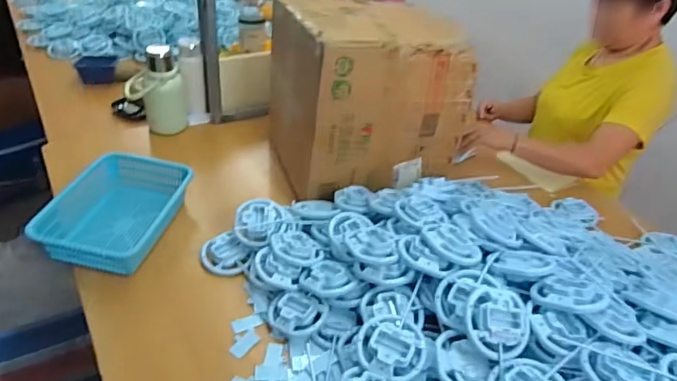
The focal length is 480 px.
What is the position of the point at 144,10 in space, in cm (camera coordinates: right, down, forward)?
(-73.7, -68.7, 180.5)

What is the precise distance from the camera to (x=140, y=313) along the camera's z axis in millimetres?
823

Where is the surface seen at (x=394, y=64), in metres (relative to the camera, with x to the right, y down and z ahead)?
(0.109, -0.245, 0.944)

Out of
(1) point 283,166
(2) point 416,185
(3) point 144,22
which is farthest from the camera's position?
(3) point 144,22

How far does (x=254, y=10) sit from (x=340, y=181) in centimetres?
156.0

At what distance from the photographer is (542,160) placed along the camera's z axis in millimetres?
1484

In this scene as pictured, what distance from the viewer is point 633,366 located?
2.177ft

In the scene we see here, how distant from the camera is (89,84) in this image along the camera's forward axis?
152.8 centimetres

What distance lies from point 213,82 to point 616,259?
1.087 m

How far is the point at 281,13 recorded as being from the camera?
3.637 ft

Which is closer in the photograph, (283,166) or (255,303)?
(255,303)

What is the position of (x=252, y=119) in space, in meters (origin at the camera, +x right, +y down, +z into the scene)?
(-0.245, -0.202, 1.358)

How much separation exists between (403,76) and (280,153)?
0.429 metres

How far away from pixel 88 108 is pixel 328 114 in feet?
2.975

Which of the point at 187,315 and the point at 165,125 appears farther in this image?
the point at 165,125

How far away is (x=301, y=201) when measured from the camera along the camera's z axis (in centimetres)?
106.1

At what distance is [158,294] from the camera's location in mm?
866

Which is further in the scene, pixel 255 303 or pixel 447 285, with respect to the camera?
pixel 255 303

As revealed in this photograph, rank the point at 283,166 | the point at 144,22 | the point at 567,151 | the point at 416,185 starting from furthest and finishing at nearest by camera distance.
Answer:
1. the point at 144,22
2. the point at 567,151
3. the point at 283,166
4. the point at 416,185

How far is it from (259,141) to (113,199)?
447mm

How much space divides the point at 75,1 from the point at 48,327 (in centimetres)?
151.6

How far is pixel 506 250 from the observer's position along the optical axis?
86.4 centimetres

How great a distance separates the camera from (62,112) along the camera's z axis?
1.382 m
